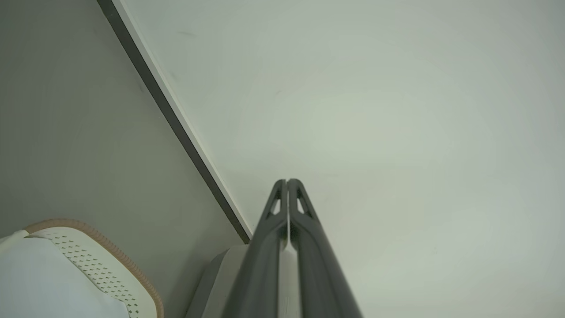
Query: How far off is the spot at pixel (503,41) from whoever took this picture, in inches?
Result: 16.9 in.
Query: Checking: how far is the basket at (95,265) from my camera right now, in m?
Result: 0.334 m.
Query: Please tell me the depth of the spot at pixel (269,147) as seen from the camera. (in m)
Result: 0.686 m.
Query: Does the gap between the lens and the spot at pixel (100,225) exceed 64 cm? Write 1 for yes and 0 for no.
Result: 0
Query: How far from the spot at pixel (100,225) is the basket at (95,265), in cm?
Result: 13.2 cm.
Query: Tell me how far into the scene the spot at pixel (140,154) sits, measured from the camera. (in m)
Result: 0.557 m.
